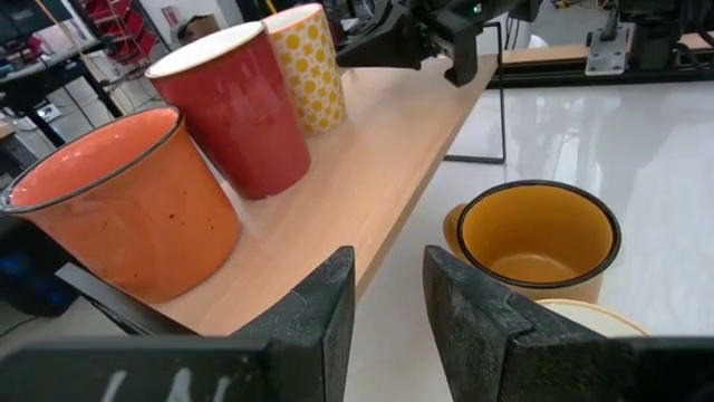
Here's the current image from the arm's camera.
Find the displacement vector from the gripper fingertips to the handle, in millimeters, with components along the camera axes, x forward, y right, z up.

(232, 73, -4)

